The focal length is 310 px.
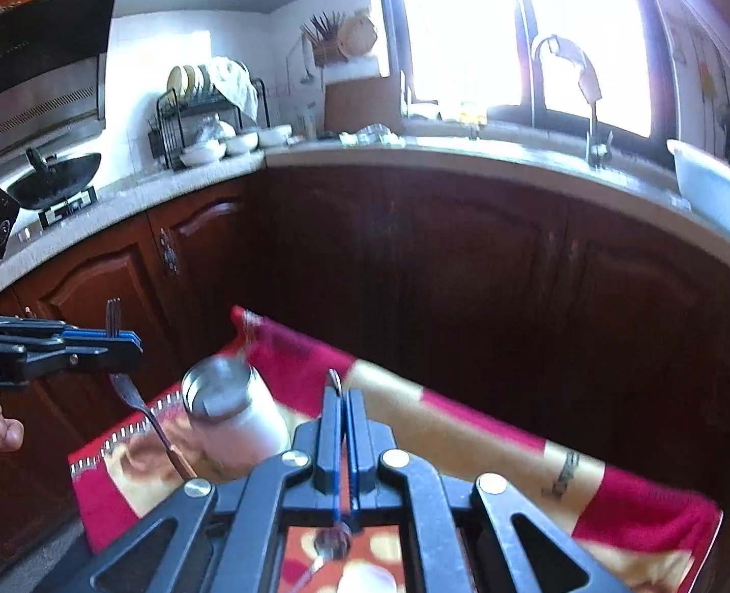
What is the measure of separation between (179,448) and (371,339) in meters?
0.652

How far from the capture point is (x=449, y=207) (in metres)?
0.614

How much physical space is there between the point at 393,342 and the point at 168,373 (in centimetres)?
67.9

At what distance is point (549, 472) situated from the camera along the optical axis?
24.9 cm

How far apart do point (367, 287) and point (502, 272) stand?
1.220 ft

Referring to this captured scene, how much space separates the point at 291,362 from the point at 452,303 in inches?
16.59

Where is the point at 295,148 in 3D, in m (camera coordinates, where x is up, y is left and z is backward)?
(0.431, 0.192, -0.816)

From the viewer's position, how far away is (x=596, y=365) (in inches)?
20.62

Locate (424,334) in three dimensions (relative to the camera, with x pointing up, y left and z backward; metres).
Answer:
(-0.097, -0.153, -0.795)

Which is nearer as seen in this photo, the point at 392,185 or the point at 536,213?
the point at 536,213

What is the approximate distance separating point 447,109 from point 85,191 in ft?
4.228

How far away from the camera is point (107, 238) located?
0.540 meters

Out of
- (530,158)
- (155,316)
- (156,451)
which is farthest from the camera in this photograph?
(155,316)

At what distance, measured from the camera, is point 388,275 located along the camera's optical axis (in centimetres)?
78.9

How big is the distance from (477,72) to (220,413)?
4.290 ft

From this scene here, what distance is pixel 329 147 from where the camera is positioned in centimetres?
71.3

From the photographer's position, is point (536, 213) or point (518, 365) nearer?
point (536, 213)

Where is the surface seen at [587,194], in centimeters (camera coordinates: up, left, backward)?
(18.1, -38.6, -41.5)

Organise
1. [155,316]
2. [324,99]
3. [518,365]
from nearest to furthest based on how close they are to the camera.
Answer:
[518,365], [155,316], [324,99]

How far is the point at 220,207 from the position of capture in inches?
31.25

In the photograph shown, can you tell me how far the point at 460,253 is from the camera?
64.5 cm

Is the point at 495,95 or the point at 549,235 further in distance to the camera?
the point at 495,95

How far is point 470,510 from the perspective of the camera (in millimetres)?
64
